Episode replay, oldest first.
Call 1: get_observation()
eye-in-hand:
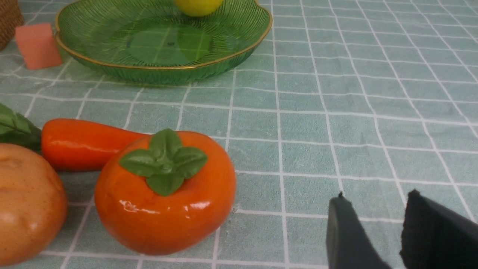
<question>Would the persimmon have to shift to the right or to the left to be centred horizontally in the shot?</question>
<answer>right</answer>
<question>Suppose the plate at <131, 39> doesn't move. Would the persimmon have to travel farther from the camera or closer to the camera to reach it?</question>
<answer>farther</answer>
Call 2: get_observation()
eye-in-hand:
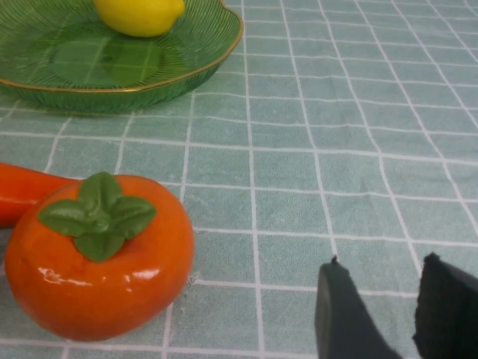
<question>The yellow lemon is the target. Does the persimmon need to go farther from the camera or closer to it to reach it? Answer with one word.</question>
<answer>farther</answer>
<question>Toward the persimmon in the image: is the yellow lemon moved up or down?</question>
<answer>down</answer>
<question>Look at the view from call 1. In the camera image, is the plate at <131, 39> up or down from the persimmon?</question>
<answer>up</answer>
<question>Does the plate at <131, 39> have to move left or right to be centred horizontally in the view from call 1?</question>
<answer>right</answer>
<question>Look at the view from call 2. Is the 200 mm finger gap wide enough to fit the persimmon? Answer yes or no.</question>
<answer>Yes</answer>
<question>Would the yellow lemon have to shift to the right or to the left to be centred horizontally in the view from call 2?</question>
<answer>right</answer>
